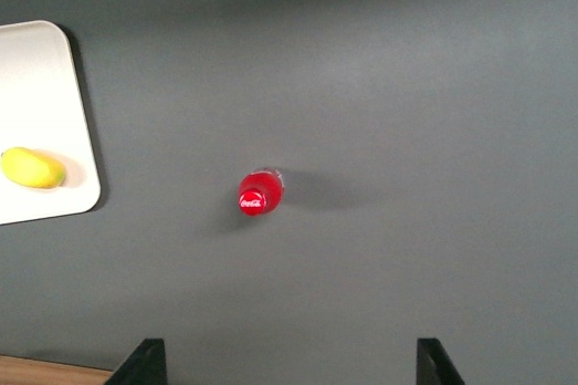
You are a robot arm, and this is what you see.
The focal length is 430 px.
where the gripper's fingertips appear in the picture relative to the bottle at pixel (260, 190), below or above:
below
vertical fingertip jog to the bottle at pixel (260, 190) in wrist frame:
2 cm up
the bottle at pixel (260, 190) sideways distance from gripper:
5 cm left
